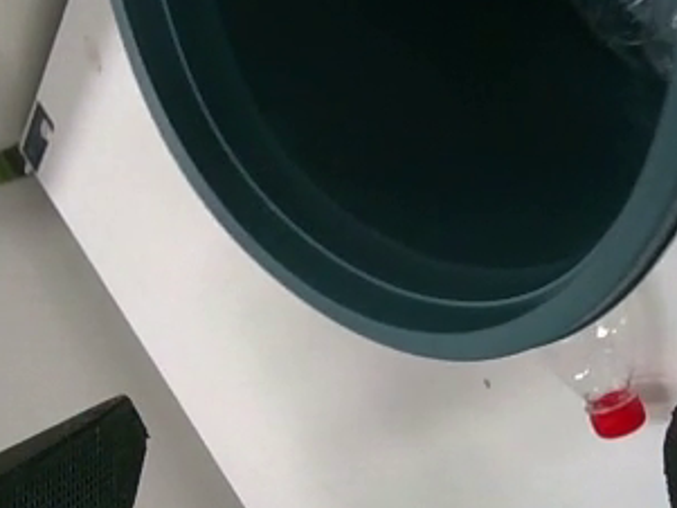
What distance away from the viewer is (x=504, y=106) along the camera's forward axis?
0.363m

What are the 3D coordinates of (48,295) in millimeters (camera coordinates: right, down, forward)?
(-347, 52, 1107)

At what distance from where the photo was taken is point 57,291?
3.653 ft

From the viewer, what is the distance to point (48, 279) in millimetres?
1114

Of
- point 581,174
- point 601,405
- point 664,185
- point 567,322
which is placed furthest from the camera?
point 601,405

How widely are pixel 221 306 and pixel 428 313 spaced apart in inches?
24.94

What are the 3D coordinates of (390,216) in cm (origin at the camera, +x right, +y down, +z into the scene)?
(1.9, -1.3, 31.3)

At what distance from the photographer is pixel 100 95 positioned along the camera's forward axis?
89.7 centimetres

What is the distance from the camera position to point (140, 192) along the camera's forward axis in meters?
0.917

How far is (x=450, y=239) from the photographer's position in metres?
0.299

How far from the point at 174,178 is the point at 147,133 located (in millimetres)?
49

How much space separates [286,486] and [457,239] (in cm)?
69.2

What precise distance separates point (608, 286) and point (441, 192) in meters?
0.127

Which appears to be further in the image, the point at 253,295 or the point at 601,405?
the point at 253,295

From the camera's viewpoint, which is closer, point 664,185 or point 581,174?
point 664,185

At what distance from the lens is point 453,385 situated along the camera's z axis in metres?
0.659

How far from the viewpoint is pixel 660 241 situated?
0.190 m

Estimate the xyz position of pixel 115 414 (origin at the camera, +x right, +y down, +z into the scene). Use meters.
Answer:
(-0.035, 0.026, 0.143)

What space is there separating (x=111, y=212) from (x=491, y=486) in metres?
0.530

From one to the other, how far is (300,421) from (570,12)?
551 millimetres

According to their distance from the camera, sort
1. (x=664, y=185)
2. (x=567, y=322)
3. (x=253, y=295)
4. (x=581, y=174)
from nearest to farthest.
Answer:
(x=664, y=185) → (x=567, y=322) → (x=581, y=174) → (x=253, y=295)

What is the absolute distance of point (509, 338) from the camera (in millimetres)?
232
